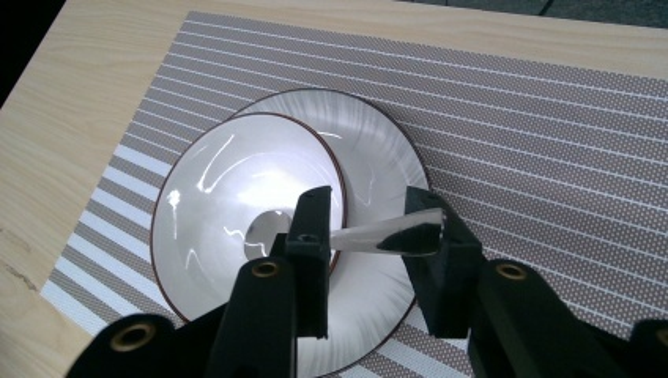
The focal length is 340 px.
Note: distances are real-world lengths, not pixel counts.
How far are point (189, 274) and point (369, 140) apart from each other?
0.136 meters

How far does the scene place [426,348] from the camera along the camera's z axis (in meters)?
0.196

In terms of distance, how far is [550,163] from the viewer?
20.2 cm

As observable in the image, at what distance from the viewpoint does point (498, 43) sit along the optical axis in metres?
0.233

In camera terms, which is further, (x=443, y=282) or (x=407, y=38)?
(x=407, y=38)

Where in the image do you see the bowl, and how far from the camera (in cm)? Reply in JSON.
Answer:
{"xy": [238, 207], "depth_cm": 21.7}

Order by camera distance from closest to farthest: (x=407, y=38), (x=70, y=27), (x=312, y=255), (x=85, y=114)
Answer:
(x=312, y=255)
(x=407, y=38)
(x=85, y=114)
(x=70, y=27)

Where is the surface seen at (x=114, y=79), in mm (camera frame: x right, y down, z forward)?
(-227, -115, 352)

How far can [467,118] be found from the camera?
0.225 metres

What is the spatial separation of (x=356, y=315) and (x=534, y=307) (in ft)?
0.495

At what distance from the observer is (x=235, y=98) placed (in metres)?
0.293

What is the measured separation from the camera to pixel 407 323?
7.99 inches

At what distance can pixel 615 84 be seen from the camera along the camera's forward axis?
20.3cm

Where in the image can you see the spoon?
[378, 235]

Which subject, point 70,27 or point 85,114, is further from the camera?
point 70,27

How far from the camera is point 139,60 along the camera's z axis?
1.140 ft

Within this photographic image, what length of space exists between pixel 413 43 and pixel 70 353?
0.366 meters

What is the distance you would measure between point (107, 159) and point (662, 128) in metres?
0.419

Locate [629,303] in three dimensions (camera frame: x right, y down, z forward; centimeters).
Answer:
(15.2, 5.8, 17.4)
